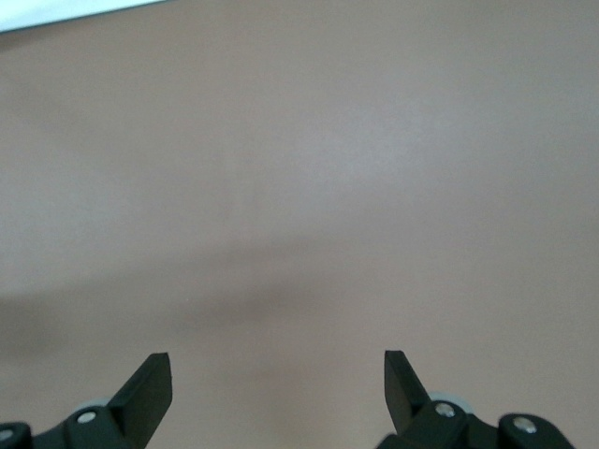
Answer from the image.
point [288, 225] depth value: 63 centimeters
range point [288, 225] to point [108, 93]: 39 centimeters
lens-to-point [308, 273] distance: 64 centimeters
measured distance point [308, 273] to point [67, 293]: 44 centimeters
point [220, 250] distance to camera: 65 centimeters
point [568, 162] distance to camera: 60 centimeters
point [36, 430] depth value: 67 centimeters
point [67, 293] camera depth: 66 centimeters
